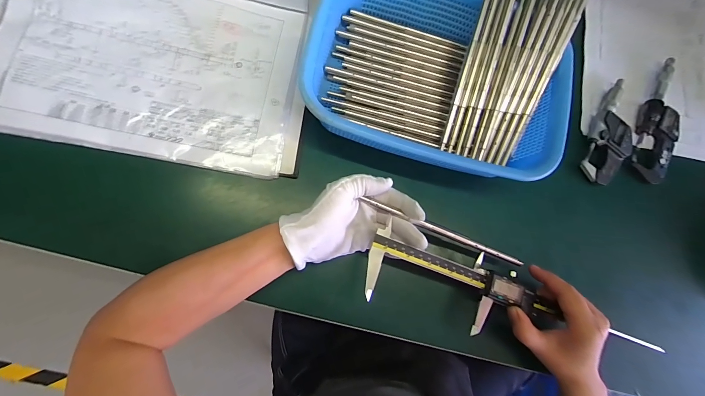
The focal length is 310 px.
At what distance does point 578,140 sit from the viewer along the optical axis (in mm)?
420

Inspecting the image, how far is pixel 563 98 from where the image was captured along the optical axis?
0.347 metres

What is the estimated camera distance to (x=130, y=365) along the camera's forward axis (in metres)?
0.252

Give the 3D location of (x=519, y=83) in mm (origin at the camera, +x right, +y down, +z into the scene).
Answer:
(189, -129, 351)

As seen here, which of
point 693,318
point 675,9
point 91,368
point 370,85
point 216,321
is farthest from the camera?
point 216,321

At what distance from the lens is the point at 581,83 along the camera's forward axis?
439mm

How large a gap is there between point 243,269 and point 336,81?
237mm

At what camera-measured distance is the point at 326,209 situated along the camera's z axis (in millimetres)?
282

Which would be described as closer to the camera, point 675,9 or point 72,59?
point 72,59

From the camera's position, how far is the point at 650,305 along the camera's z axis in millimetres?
442

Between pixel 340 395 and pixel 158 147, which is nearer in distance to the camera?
pixel 158 147

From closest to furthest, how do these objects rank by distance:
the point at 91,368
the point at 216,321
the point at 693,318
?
the point at 91,368
the point at 693,318
the point at 216,321

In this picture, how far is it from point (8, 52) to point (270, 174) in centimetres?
29.1

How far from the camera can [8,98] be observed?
31.5 cm

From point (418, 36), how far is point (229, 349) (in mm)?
944

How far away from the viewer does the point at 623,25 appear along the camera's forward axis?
0.442 metres

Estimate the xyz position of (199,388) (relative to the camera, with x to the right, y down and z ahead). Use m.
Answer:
(-0.436, 0.543, 0.886)

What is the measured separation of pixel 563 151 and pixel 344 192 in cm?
24.0

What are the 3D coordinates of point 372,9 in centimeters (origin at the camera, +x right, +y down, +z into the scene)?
(2.5, -23.9, 39.3)

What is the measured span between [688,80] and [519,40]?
0.343m

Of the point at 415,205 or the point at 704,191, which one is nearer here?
the point at 415,205

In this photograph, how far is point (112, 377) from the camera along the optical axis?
24.3 cm

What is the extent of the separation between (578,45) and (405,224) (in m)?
0.404
